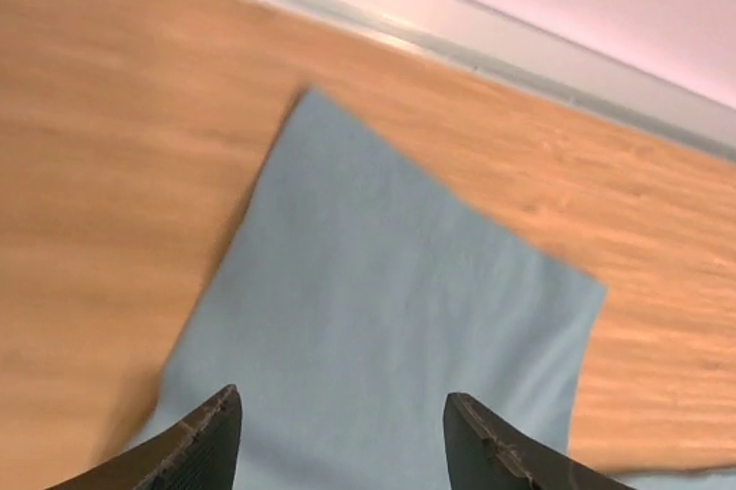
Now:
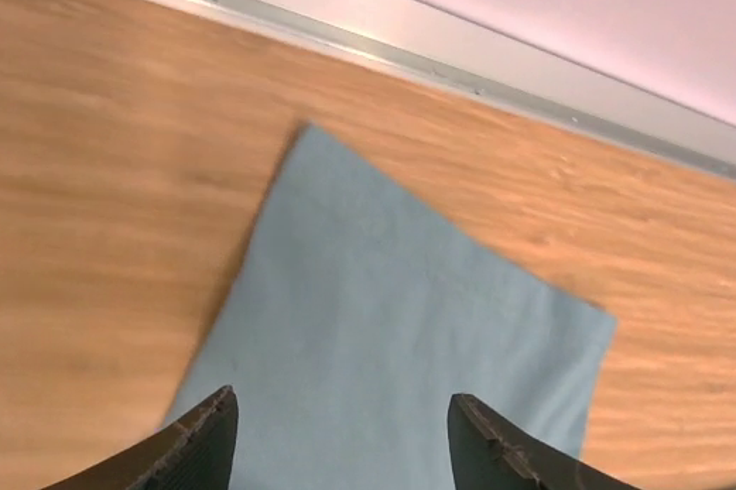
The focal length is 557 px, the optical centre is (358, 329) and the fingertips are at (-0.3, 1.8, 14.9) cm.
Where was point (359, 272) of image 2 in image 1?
[355, 229]
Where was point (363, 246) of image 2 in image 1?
[358, 205]
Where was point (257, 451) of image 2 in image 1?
[255, 392]
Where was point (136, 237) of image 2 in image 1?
[149, 184]
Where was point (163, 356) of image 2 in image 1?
[171, 294]
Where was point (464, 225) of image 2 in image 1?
[456, 190]
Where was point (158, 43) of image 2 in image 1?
[176, 8]
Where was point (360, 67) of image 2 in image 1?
[362, 37]
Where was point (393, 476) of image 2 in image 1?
[385, 425]
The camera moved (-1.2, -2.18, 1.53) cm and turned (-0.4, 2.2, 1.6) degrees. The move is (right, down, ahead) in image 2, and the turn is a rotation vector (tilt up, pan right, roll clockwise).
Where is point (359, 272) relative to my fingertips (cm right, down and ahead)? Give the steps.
Match in image 1: (355, 229)
Lens distortion: small
With the camera's turn undone = (355, 229) rotated by (0.4, -2.2, -1.6) degrees = (331, 225)
Disparity in y = 225 − 272 = -47 px
Pixels from centre = 225 − 329 = -104 px
Depth = (focal length × move down − pixels from centre × move ahead) ÷ disparity = (557 × (-2.18) − (-104) × 1.53) ÷ (-47) = (-1214.26 − (-159.12)) ÷ (-47) = -1055.14 ÷ (-47) = 22.4 cm
Right of the camera = (x − centre x) × depth ÷ focal length = (359 − 358) × 22.4 ÷ 557 = 0.0 cm
Down from the camera = (y − centre y) × depth ÷ focal length = (272 − 329) × 22.4 ÷ 557 = -2.3 cm
Offset = (right, down, depth) − fingertips = (0.0, -2.3, 22.4) − (-0.3, 1.8, 14.9) = (0.3, -4.1, 7.5) cm
Between the fingers? no
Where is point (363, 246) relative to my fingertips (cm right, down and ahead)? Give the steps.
Match in image 1: (358, 205)
Lens distortion: small
With the camera's turn undone = (358, 205) rotated by (0.4, -2.2, -1.6) degrees = (333, 201)
Disparity in y = 201 − 246 = -45 px
Pixels from centre = 201 − 329 = -128 px
Depth = (focal length × move down − pixels from centre × move ahead) ÷ disparity = (557 × (-2.18) − (-128) × 1.53) ÷ (-45) = (-1214.26 − (-195.84)) ÷ (-45) = -1018.42 ÷ (-45) = 22.6 cm
Right of the camera = (x − centre x) × depth ÷ focal length = (363 − 358) × 22.6 ÷ 557 = 0.2 cm
Down from the camera = (y − centre y) × depth ÷ focal length = (246 − 329) × 22.6 ÷ 557 = -3.4 cm
Offset = (right, down, depth) − fingertips = (0.2, -3.4, 22.6) − (-0.3, 1.8, 14.9) = (0.5, -5.2, 7.7) cm
Between the fingers? no
